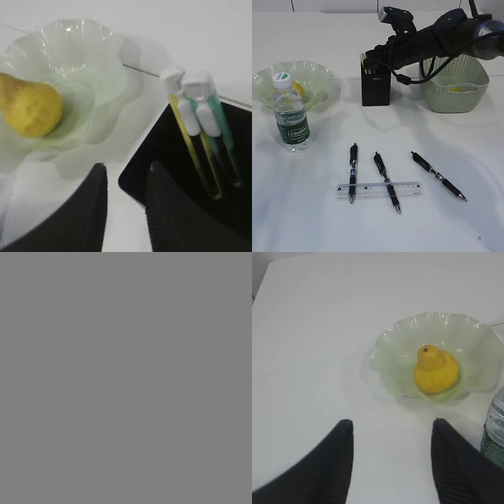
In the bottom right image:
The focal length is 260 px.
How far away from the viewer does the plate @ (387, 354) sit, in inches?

Approx. 19 in

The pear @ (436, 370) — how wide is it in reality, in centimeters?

Approx. 7 cm

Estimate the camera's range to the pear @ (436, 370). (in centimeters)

Approx. 40 cm

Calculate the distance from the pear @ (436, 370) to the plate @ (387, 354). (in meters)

Approx. 0.11 m

